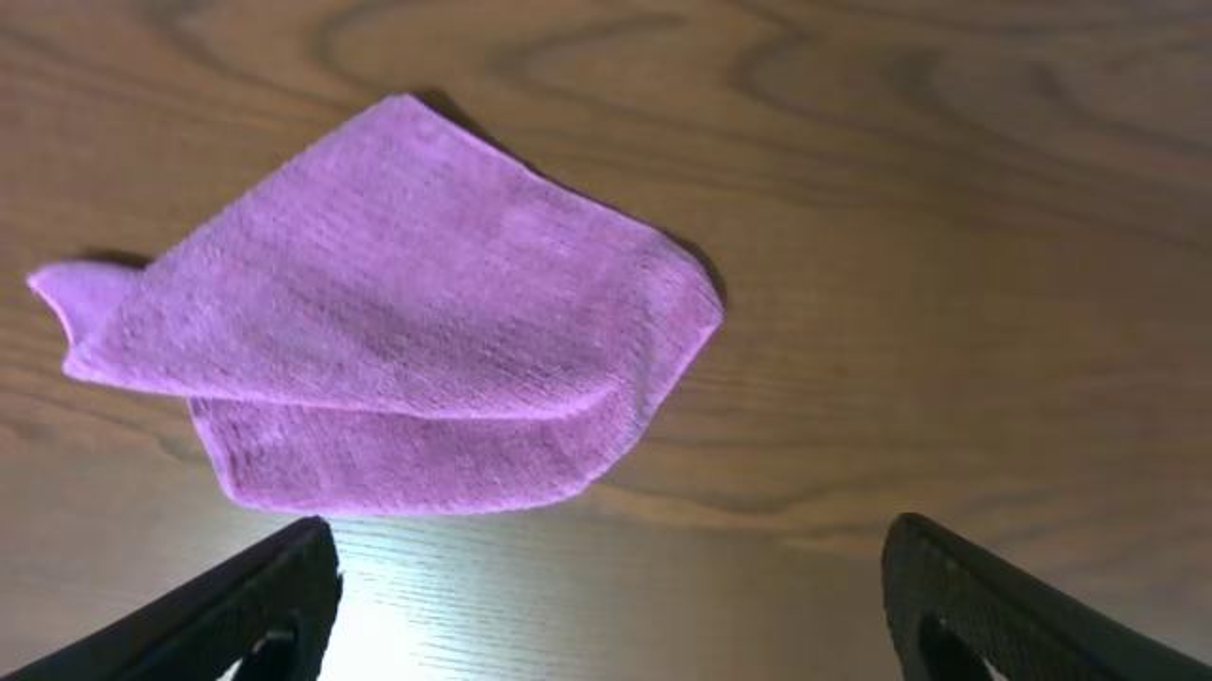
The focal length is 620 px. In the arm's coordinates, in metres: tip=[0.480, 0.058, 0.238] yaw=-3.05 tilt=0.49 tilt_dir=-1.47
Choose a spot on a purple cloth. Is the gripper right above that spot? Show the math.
Purple cloth: pixel (423, 330)
Going straight down, the gripper lands at: (603, 427)
Offset right in the picture ≈ -0.101 m
Offset up in the picture ≈ 0.052 m
Picture right, in the arm's axes = (cos(yaw), sin(yaw)) = (cos(-3.05), sin(-3.05)) = (-0.996, -0.091)
Picture up, in the arm's axes = (-sin(yaw), cos(yaw)) = (0.091, -0.996)
Move = offset right × picture right + offset up × picture up = -0.101 × (-0.996, -0.091) + 0.052 × (0.091, -0.996) = (0.105, -0.043) m
New position = tip + move = (0.480, 0.058) + (0.105, -0.043) = (0.585, 0.015) m
Length of the move = √(0.105² + (-0.043)²) = 0.113 m
Lined up (within 0.02 m)? 0.113 ≥ 0.02, so no
